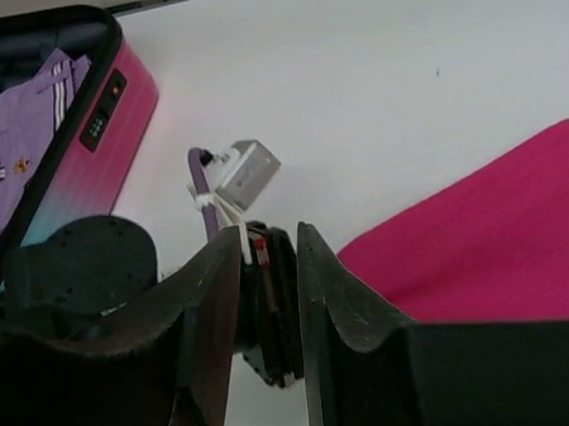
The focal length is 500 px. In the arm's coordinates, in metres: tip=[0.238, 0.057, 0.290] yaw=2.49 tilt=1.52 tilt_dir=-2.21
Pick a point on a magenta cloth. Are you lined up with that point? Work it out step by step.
Magenta cloth: pixel (568, 229)
Where the gripper would land if lowered straight down: (410, 410)
Error right in the image ~ 0.134 m
Error up in the image ~ 0.102 m
Image right, in the arm's axes = (cos(yaw), sin(yaw)) = (cos(2.49), sin(2.49)) = (-0.795, 0.606)
Image up, in the arm's axes = (-sin(yaw), cos(yaw)) = (-0.606, -0.795)
Move = error right * image right + error up * image up = 0.134 * (-0.795, 0.606) + 0.102 * (-0.606, -0.795) = (-0.168, 0.000) m
New position = tip + move = (0.238, 0.057) + (-0.168, 0.000) = (0.070, 0.057) m
Distance to move = sqrt((-0.168)**2 + 0.000**2) = 0.168 m
Lined up (within 0.02 m)? 0.168 >= 0.02, so no
